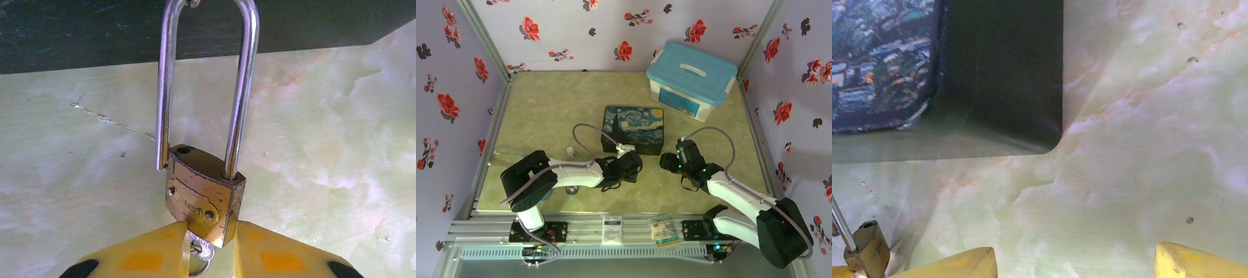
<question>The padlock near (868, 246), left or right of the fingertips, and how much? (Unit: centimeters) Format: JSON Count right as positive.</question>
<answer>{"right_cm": -11.8}</answer>
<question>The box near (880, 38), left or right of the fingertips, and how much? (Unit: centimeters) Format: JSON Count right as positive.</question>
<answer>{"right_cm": -5.9}</answer>
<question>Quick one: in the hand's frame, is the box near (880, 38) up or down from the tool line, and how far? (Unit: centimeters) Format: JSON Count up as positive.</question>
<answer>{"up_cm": 6.4}</answer>
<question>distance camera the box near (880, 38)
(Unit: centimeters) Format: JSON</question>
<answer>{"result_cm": 8.8}</answer>
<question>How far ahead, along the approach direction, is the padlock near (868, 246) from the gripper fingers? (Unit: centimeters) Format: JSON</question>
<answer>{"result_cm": 5.8}</answer>
